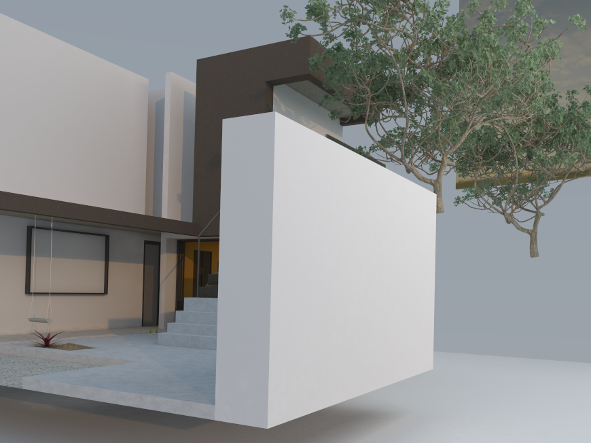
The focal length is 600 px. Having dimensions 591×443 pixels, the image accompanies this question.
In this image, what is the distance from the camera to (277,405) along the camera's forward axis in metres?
4.45

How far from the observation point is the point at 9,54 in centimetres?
1124

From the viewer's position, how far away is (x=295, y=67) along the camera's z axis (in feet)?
38.9

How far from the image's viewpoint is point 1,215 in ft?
35.6

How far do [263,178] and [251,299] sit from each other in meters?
0.92

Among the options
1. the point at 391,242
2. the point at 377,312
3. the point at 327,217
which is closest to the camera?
the point at 327,217

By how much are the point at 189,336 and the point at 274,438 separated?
9.18 ft

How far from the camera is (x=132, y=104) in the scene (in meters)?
13.9

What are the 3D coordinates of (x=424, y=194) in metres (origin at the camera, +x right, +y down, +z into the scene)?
(1.64, -0.34, 7.73)

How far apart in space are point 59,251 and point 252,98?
4901 millimetres

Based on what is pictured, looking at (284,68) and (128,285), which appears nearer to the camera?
(284,68)

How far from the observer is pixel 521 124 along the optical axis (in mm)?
14597

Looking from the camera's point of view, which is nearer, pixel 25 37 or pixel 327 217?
pixel 327 217

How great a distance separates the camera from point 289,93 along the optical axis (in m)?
13.0

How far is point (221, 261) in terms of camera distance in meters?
4.67

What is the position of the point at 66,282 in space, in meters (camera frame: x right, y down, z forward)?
(-4.62, 1.24, 11.97)

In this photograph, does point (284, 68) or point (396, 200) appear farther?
point (284, 68)

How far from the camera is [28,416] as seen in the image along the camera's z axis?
7.25m

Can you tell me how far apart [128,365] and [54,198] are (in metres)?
6.29

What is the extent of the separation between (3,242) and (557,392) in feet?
33.3

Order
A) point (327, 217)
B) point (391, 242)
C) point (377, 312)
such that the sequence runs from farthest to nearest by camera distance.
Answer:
point (391, 242)
point (377, 312)
point (327, 217)

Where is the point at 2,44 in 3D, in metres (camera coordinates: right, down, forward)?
(-5.29, -3.18, 11.11)

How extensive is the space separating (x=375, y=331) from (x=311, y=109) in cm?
853
